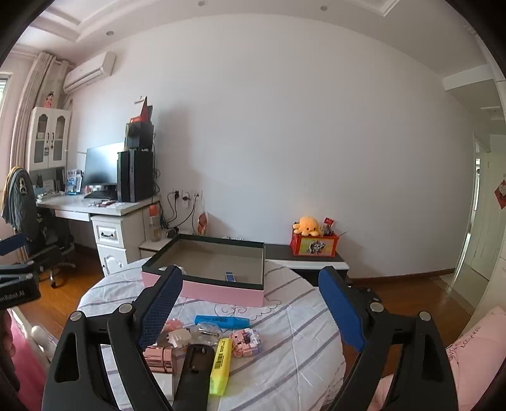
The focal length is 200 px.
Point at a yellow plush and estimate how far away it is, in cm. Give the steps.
Pixel: (308, 226)
Edge pixels: (307, 216), (307, 236)
Span in pixels = 236 - 216 = 20 px
Physical span ~ 13.8 cm
Distance = focal length * physical span / span in pixels = 200 * 13.8 / 20 = 138.0 cm
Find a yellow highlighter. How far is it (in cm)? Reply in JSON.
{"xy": [218, 381], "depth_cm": 18.8}
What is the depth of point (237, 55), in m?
1.226
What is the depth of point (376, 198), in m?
1.446
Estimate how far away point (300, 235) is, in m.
1.316
